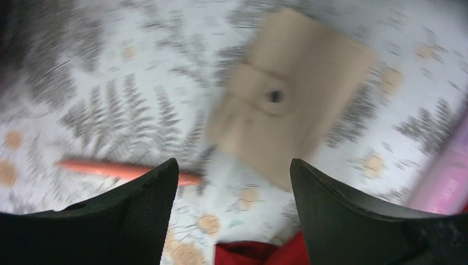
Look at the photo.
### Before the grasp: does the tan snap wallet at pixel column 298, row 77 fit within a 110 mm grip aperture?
yes

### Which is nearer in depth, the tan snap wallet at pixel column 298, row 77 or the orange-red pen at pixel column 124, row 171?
the tan snap wallet

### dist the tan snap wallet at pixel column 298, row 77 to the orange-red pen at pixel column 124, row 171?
167 mm

